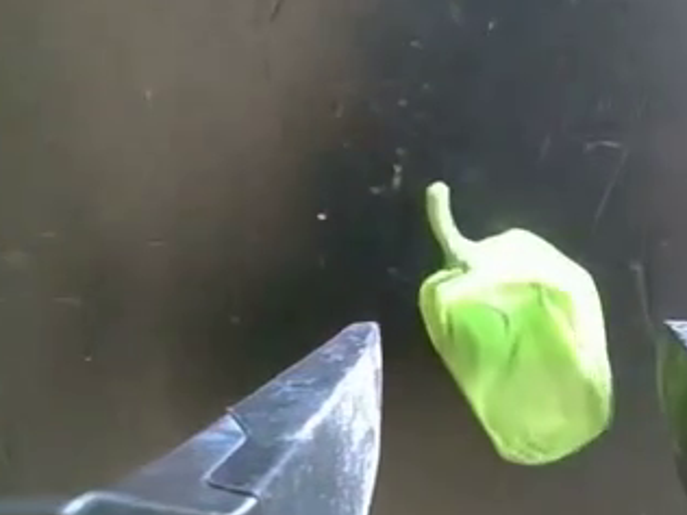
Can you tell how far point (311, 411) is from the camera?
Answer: 7.6 cm
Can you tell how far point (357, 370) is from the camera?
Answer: 8.8 cm
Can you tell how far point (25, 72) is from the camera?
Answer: 12.0 cm
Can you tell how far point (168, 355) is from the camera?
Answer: 12.6 cm
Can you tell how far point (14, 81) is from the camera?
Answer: 12.0 cm
